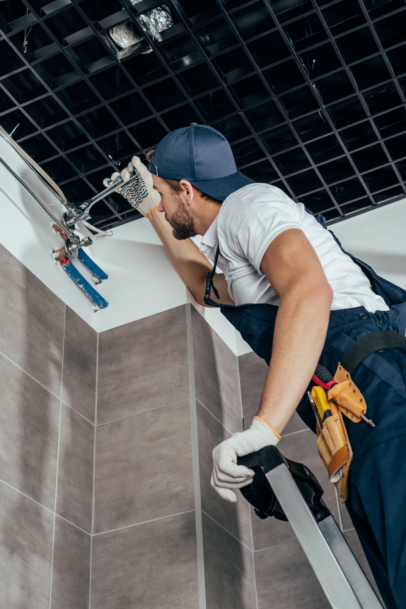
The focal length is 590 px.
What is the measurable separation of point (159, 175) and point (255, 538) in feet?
4.69

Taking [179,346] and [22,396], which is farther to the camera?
[179,346]

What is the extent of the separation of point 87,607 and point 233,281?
1.17 metres

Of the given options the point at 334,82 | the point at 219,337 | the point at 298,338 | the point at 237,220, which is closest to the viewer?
the point at 298,338

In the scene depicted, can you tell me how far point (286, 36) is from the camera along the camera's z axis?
79.1 inches

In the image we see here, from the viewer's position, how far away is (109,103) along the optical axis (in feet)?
7.31

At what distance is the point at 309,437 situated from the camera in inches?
93.4

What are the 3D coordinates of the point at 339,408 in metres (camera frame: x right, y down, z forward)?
(0.28, 0.21, 1.21)

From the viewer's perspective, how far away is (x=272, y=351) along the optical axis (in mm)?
1143

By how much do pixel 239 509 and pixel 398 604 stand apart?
3.94 ft

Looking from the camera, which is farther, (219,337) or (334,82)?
(219,337)

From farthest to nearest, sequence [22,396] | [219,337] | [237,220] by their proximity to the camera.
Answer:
[219,337] > [22,396] > [237,220]

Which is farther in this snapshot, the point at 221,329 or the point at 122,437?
the point at 221,329

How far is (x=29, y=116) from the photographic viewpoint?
2.23 m

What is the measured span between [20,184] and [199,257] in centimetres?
75

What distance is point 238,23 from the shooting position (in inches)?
78.7

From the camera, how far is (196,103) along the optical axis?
2.25 m

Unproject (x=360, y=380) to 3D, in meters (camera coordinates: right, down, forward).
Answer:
(0.33, 0.16, 1.22)

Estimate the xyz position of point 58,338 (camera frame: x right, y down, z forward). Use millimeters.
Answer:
(-532, 125, 2162)

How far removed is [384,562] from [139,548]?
100cm

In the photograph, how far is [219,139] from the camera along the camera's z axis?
1620 millimetres

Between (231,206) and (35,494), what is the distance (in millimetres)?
1059

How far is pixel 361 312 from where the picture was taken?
1324mm
